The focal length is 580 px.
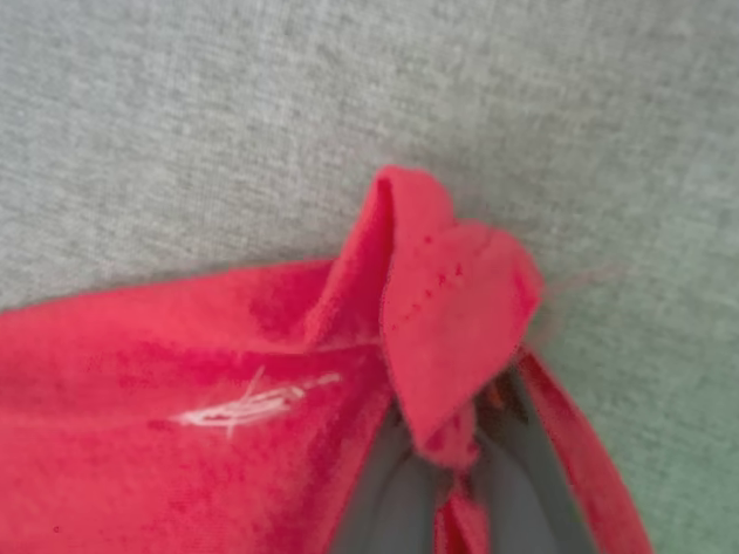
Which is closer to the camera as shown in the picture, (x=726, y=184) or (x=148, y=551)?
(x=726, y=184)

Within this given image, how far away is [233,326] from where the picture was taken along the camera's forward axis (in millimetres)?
93

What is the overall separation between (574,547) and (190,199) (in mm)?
75

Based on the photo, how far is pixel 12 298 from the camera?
107 millimetres

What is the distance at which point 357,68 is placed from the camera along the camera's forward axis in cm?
8.5

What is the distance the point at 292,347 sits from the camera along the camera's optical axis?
9.1 cm

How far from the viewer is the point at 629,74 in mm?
78

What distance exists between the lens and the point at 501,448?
0.070 metres

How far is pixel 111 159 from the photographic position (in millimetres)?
96

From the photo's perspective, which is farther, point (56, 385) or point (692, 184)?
point (56, 385)

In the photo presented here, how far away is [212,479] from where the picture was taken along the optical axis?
10.0 cm

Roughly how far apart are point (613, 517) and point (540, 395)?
26mm

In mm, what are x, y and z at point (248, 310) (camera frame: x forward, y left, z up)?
(93, 19, -5)

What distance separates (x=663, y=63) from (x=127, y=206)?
8.5 cm

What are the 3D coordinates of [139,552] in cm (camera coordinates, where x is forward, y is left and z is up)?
(10.5, 4.1, -4.9)

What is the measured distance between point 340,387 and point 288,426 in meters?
0.011

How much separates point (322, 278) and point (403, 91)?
0.030 meters

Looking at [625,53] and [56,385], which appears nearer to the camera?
[625,53]

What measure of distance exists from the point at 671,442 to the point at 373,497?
0.055 m

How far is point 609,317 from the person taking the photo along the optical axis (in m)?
0.086

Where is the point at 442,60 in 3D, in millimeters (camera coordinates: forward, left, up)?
(83, -11, 31)
